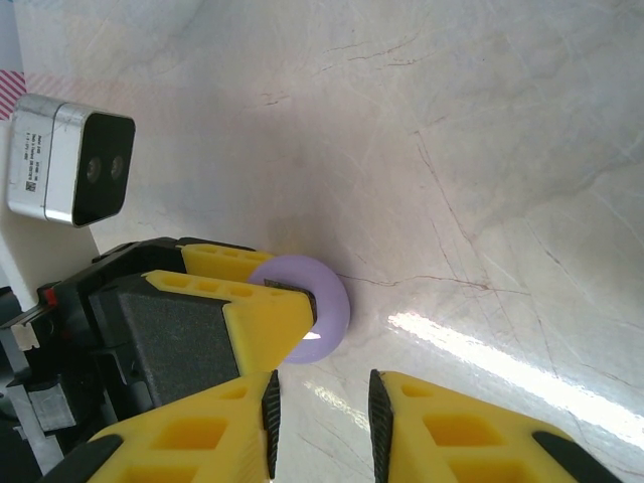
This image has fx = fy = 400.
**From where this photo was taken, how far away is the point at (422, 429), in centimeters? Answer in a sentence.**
The camera is separated from the point at (422, 429) by 6.4 cm.

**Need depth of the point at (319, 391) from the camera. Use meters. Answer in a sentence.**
Seen from the camera, the point at (319, 391) lies at a depth of 0.203 m.

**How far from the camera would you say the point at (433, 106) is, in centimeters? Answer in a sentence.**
The estimated depth of the point at (433, 106) from the camera is 13.4 cm.

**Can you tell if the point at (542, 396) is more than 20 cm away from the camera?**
no

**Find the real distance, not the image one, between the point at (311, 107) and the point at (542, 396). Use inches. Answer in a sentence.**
The direct distance between the point at (311, 107) and the point at (542, 396) works out to 5.5 in.

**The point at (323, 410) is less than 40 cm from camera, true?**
yes

